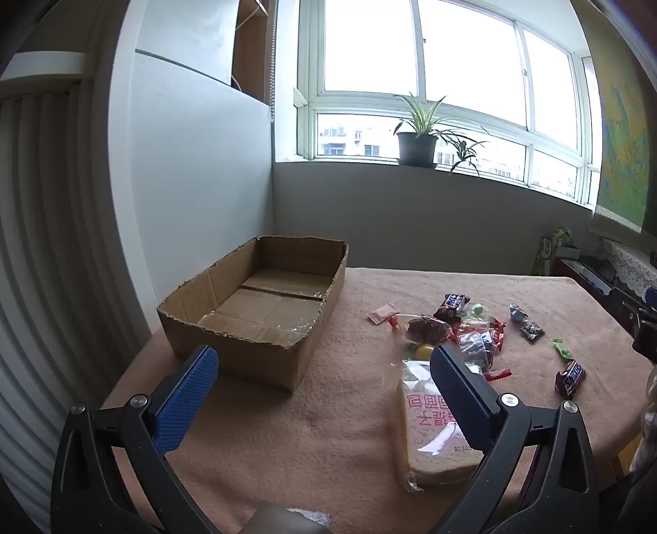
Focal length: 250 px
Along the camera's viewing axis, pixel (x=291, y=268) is 437 millimeters out.
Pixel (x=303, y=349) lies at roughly 199 millimeters from the camera.
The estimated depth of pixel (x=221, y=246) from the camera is 498 millimeters.
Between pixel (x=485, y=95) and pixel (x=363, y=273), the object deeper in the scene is pixel (x=485, y=95).
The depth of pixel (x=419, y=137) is 714 millimeters.
